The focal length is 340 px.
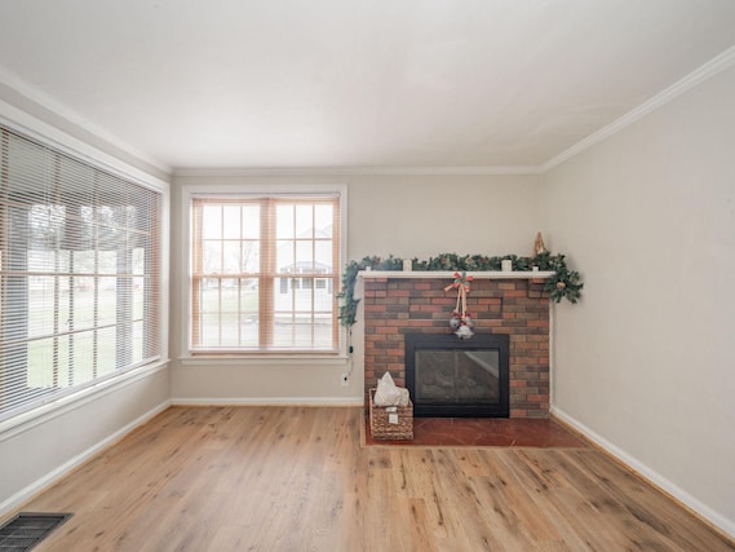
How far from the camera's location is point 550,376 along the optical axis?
11.9ft

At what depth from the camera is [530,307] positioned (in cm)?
364

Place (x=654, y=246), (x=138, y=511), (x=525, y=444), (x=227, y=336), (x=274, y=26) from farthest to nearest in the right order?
(x=227, y=336) → (x=525, y=444) → (x=654, y=246) → (x=138, y=511) → (x=274, y=26)

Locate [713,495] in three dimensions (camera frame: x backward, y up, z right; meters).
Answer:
(-2.04, -1.25, 1.96)

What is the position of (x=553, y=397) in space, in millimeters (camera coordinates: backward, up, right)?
(-3608, -1245, 1896)

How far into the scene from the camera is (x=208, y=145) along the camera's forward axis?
3.03 metres

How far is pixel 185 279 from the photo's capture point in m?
3.68

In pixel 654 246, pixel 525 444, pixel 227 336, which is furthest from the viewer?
pixel 227 336

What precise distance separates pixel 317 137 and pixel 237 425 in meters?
2.72

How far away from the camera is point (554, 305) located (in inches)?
142

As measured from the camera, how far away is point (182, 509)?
2038 millimetres

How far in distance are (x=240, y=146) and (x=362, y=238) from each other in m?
1.51

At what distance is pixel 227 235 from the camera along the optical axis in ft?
12.4

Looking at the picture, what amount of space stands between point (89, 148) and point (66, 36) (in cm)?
113

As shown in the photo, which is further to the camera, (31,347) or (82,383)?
(82,383)

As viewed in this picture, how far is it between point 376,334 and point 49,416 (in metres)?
2.64

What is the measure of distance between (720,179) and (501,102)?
1.28 m

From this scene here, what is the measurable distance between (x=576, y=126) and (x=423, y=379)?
8.63 feet

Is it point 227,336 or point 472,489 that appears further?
point 227,336

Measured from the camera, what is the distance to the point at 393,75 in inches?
79.1

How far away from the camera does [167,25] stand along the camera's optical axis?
1563 mm

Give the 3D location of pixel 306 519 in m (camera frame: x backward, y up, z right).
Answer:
(-1.99, -1.42, -0.36)
